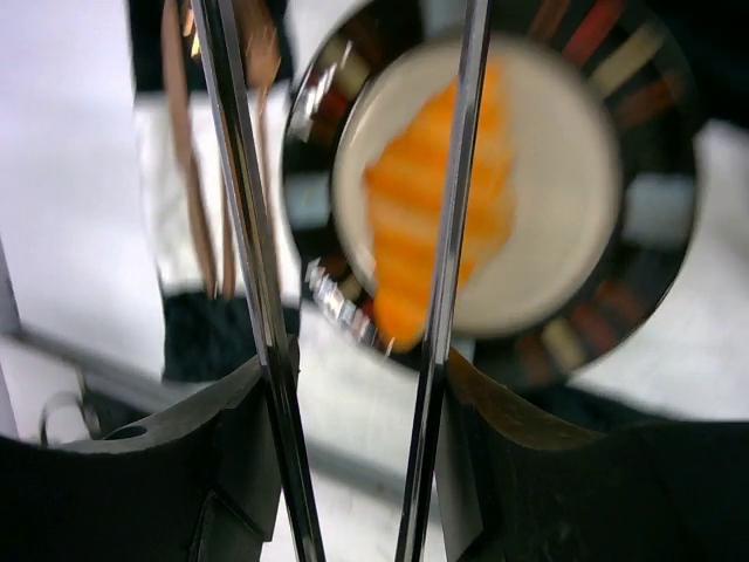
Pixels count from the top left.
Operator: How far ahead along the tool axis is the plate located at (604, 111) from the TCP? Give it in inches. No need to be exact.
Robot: 4 inches.
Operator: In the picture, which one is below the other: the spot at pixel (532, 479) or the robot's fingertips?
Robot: The spot at pixel (532, 479).
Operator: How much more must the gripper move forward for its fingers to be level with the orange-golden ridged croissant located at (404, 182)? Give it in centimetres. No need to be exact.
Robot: 10 centimetres.
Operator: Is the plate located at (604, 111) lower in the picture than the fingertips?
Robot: No.
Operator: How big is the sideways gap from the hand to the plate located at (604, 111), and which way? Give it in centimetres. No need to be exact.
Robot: 11 centimetres right.
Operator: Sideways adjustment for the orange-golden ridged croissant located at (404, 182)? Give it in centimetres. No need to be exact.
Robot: 2 centimetres right.
